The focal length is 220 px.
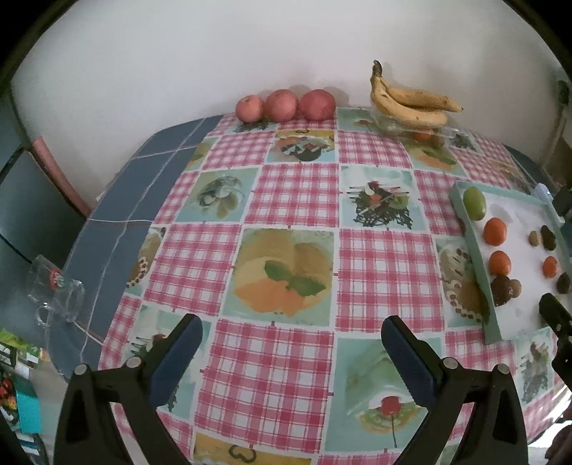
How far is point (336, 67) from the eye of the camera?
1.204 ft

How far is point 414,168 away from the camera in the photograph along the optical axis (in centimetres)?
29.9

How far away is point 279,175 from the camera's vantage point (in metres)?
0.328

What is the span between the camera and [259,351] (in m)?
0.200

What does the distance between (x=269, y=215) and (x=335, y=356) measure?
0.190 metres

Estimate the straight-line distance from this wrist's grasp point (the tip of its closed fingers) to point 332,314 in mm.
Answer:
96

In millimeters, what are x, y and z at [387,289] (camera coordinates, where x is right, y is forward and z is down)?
(104, 217, 41)

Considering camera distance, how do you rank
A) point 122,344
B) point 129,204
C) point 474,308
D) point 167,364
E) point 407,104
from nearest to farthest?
point 167,364 → point 474,308 → point 122,344 → point 407,104 → point 129,204

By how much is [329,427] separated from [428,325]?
142 mm

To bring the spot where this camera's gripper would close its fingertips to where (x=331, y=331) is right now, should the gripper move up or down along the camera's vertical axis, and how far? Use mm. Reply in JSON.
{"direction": "down", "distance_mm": 44}

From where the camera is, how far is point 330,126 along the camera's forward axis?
39.9 centimetres

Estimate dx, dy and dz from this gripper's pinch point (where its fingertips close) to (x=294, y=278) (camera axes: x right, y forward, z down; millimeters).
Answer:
(5, 107, -5)

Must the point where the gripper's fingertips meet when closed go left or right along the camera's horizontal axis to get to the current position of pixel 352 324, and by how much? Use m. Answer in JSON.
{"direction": "right", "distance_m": 0.062}

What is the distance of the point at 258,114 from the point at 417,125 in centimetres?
33.7

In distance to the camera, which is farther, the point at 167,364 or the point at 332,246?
the point at 332,246

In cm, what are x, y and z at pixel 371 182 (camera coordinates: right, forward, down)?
(12.1, 29.7, -10.1)

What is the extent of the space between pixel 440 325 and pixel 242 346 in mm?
211

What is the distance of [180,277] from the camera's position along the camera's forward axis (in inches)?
10.04

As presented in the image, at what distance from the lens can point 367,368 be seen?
0.586 feet

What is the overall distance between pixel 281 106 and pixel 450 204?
376 millimetres

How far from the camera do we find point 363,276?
0.229 meters

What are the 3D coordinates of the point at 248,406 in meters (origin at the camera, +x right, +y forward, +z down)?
(-0.040, 0.169, 0.148)

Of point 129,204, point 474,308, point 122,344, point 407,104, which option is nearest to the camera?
point 474,308

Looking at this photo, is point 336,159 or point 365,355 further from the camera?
point 336,159

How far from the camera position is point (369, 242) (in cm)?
24.8

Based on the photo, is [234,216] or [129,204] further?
[129,204]

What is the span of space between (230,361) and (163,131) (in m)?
0.690
